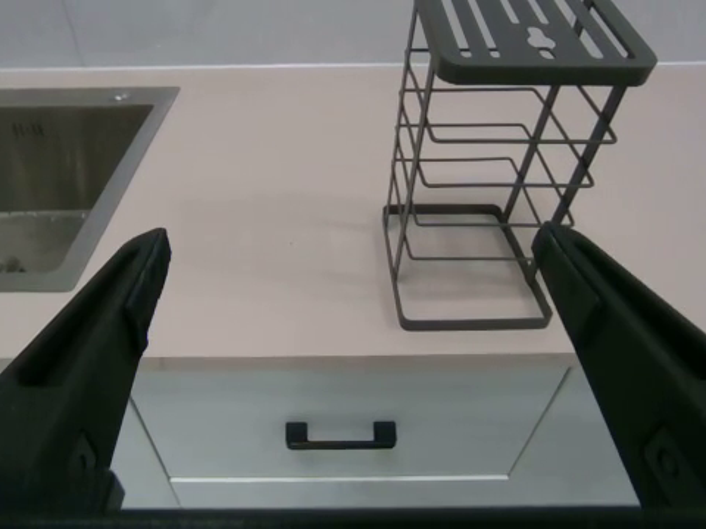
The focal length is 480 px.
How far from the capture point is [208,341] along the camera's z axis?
1.159 feet

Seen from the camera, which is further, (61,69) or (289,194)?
(61,69)

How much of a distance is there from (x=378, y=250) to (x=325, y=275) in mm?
60

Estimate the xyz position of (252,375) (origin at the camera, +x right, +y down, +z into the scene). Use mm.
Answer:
(-80, 87, 372)

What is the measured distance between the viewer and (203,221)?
46.8cm

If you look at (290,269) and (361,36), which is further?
(361,36)

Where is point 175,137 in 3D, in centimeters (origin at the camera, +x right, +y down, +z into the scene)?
(-22.6, -16.2, 59.7)

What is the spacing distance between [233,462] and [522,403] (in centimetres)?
28.2

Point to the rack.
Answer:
(514,162)

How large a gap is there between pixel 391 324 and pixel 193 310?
15.8cm

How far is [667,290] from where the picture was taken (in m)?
0.422

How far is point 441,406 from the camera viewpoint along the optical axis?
418mm

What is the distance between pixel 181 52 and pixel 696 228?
0.739m

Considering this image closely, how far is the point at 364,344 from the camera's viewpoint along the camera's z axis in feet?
1.179

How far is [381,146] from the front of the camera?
59.7cm

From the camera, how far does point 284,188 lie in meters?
0.517

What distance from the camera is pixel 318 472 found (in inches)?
19.55
